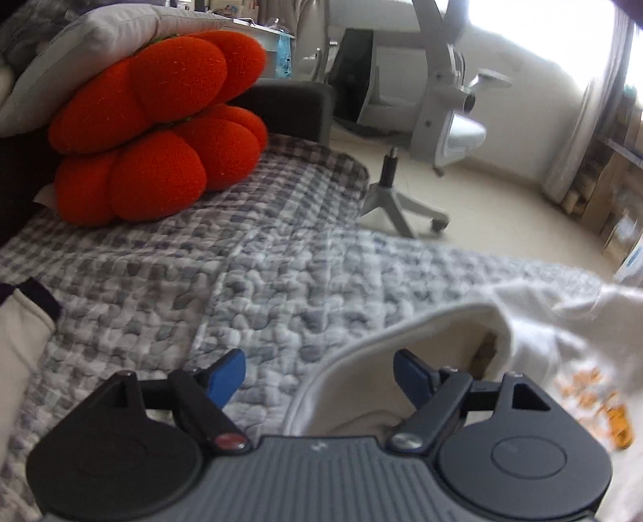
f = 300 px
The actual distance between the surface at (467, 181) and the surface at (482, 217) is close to 1.6 ft.
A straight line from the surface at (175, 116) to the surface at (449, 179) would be 5.7 ft long.
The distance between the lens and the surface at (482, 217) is 4.4 ft.
